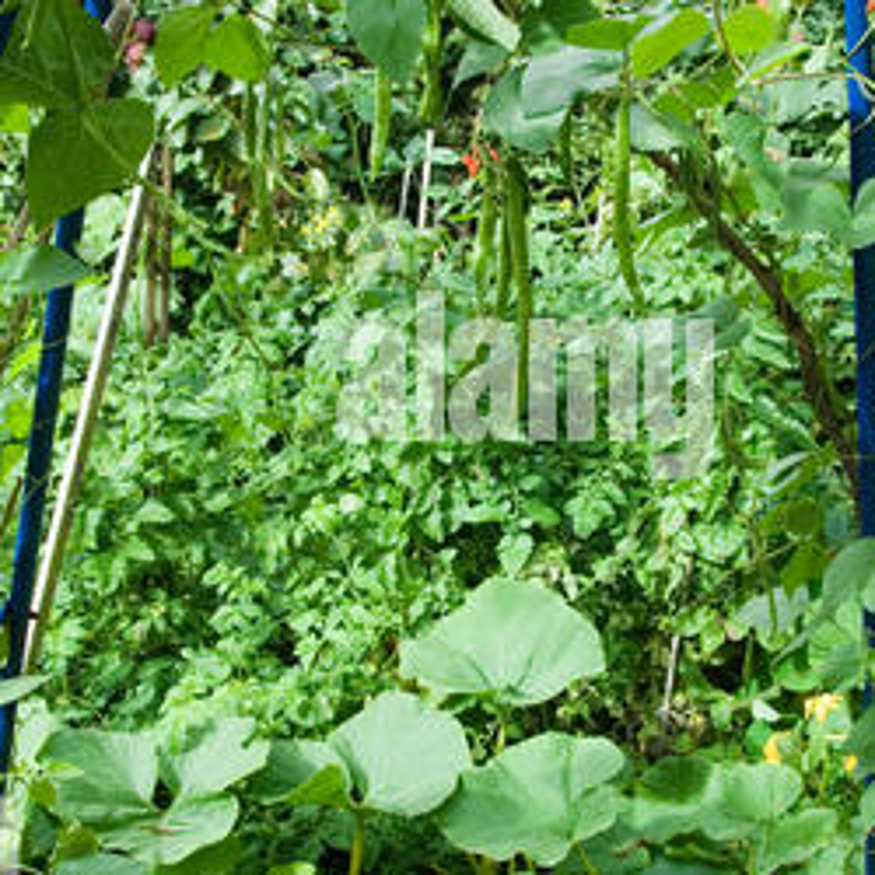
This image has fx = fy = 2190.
Estimate, in the real 3D scene, the distance from the long green bean pod at <519, 264> to the blue metal pipe at <866, 281>. Use cm. Reply in plain English.
The estimated distance from the blue metal pipe at <866, 281> to the long green bean pod at <519, 264> is 43 centimetres.
Longest side of the long green bean pod at <519, 264> — how long, in cm? Reply in plain English.
The estimate for the length of the long green bean pod at <519, 264> is 27 centimetres.
depth from camera for the blue metal pipe at <866, 281>
Use cm. Reply in plain English.
By my estimate, the blue metal pipe at <866, 281> is 247 centimetres from the camera.
